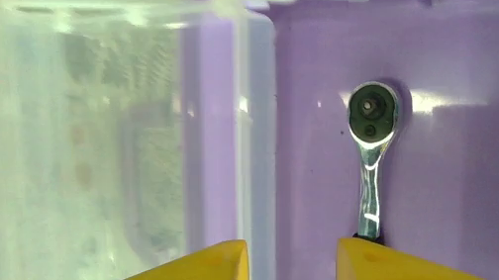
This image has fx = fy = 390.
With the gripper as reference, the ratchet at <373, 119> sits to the right.
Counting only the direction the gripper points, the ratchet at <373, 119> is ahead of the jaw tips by 4.0 in.
